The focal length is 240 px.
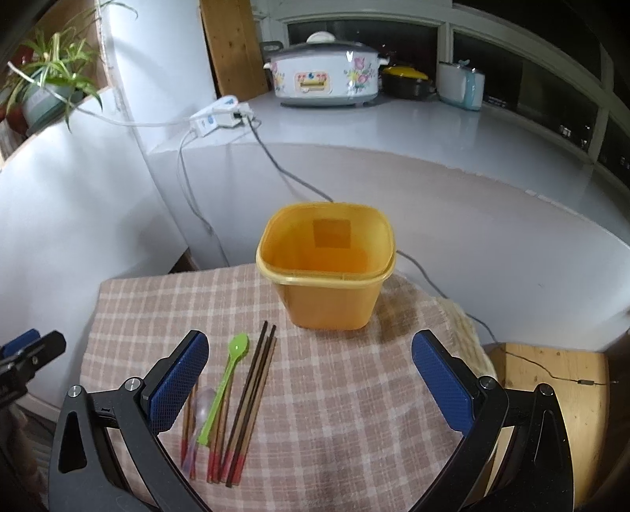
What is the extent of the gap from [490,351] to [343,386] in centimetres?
51.0

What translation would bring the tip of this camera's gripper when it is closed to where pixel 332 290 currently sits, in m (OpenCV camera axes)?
(0.020, -0.008, 0.105)

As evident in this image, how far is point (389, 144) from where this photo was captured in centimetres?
30.4

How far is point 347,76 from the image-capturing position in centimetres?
38.7

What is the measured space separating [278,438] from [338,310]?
177 mm

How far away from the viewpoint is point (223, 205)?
1.569 ft

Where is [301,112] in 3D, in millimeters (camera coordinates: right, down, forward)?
(-18, -319, 449)

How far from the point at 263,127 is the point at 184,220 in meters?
0.329

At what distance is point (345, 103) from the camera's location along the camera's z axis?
1.447 ft

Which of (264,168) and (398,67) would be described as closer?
(264,168)

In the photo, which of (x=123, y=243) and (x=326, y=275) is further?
(x=123, y=243)

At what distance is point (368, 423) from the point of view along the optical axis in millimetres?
235

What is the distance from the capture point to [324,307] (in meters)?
0.266

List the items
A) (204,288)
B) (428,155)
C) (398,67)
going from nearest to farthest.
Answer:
1. (428,155)
2. (204,288)
3. (398,67)

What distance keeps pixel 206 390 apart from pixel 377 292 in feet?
0.843

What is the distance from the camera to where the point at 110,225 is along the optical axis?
39.7cm

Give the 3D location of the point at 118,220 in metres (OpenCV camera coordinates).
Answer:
(-0.431, -0.092, 0.413)

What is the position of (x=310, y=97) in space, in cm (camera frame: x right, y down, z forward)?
(-0.1, -34.6, 42.8)

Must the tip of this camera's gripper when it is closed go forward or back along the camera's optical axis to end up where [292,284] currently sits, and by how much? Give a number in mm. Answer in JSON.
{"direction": "forward", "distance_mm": 96}

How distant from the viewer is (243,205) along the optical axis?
458 mm

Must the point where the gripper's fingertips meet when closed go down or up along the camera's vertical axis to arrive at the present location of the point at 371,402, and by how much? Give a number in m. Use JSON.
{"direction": "down", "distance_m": 0.134}

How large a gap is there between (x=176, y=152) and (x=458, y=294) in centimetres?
63.3

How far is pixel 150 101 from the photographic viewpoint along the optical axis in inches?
14.80

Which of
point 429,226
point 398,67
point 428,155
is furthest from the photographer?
point 398,67

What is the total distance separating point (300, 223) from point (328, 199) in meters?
0.095

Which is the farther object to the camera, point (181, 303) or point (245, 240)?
point (245, 240)

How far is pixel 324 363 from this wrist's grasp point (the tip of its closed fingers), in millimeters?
193
